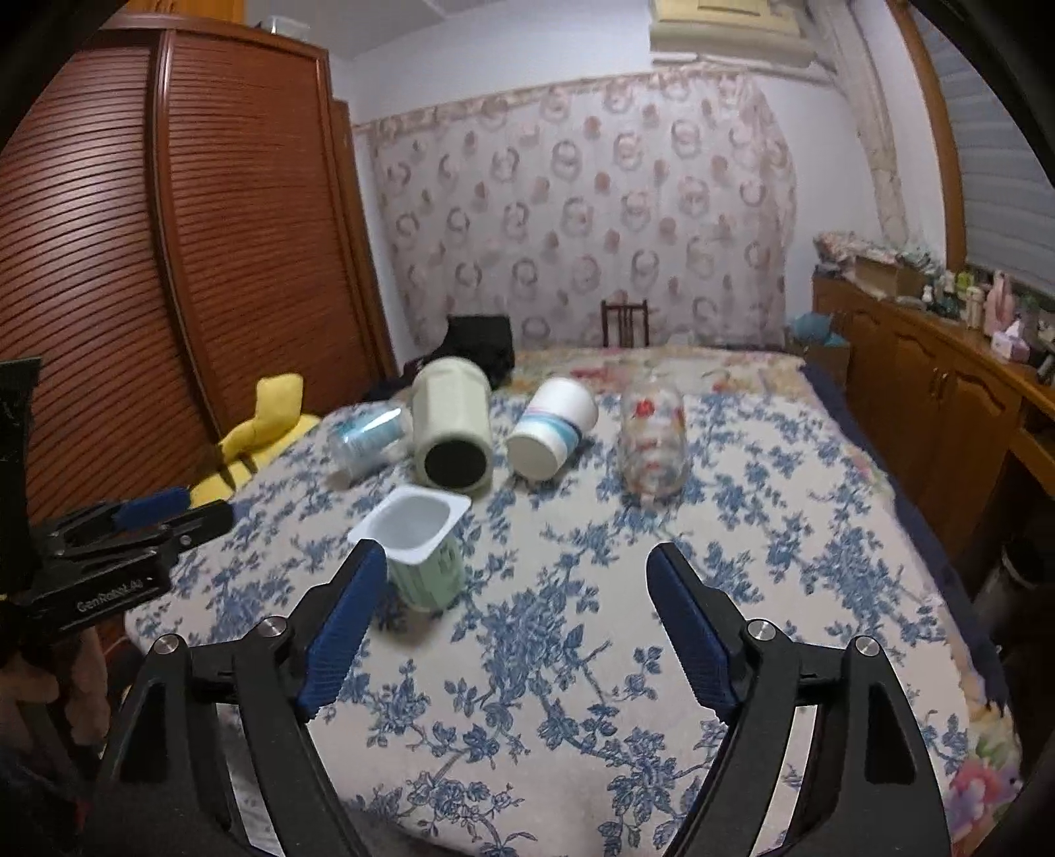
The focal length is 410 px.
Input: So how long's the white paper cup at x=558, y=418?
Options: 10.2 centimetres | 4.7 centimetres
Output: 10.2 centimetres
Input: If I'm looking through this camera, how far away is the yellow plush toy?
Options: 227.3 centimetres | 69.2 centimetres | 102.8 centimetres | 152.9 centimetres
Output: 69.2 centimetres
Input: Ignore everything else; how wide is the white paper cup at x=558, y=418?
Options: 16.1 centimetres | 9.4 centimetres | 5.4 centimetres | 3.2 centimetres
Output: 5.4 centimetres
